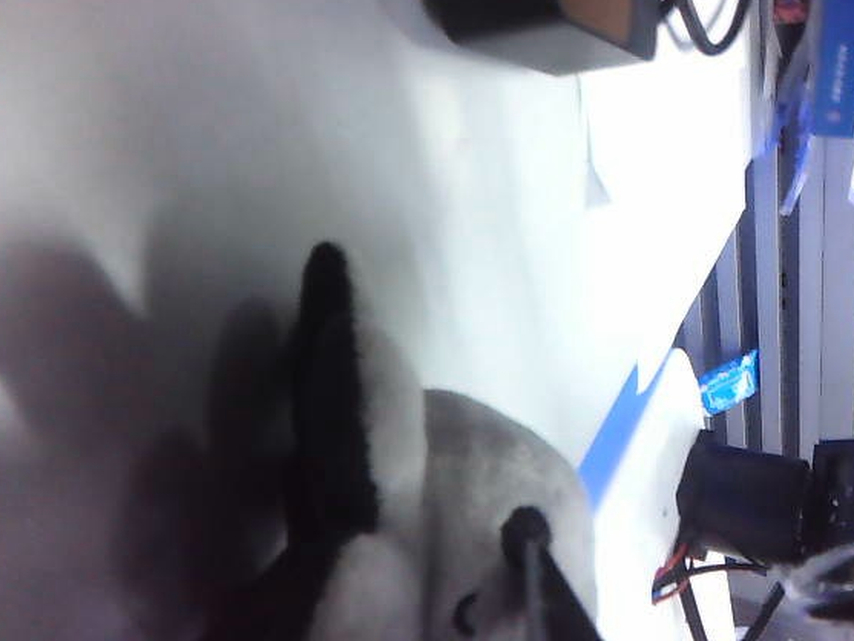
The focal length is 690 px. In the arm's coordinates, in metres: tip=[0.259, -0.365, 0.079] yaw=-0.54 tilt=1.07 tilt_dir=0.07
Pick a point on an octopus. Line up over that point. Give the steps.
Octopus: pixel (488, 520)
Where the gripper would land: (396, 547)
Gap right in the image ≈ 0.017 m
Gap up in the image ≈ 0.001 m
Image right, in the arm's axes = (cos(yaw), sin(yaw)) = (cos(-0.54), sin(-0.54)) = (0.858, -0.514)
Image up, in the arm's axes = (-sin(yaw), cos(yaw)) = (0.514, 0.858)
Move = gap right · image right + gap up · image up = 0.017 · (0.858, -0.514) + 0.001 · (0.514, 0.858) = (0.015, -0.008) m
Target = tip + move = (0.259, -0.365) + (0.015, -0.008) = (0.274, -0.373) m
Length of the move = √(0.015² + (-0.008)²) = 0.017 m
Already lined up (within 0.02 m)? 0.017 < 0.02, so yes
